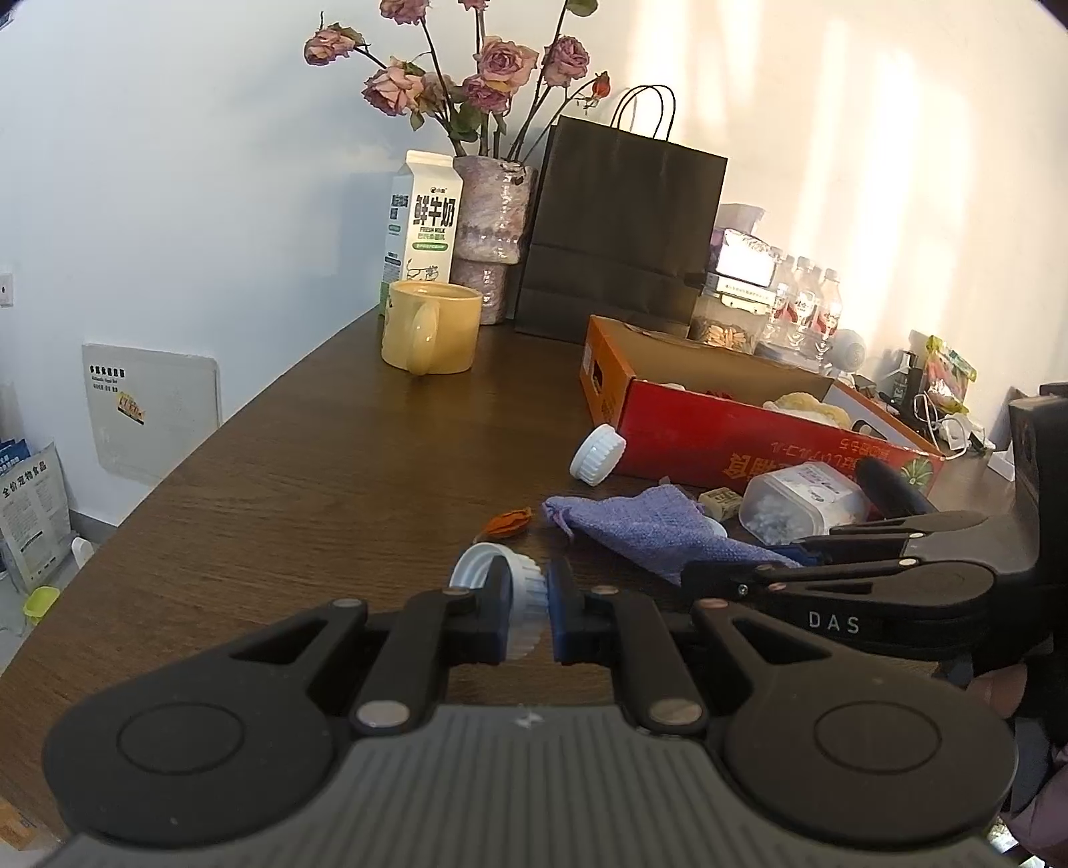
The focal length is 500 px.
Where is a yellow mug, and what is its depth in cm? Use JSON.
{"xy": [432, 320], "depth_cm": 41.8}
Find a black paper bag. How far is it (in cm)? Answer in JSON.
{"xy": [625, 212], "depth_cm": 64.1}
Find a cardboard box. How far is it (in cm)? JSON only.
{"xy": [709, 435], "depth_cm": 33.4}
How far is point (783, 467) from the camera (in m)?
0.34
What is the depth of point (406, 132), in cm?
67.3
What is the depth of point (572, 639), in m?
0.09
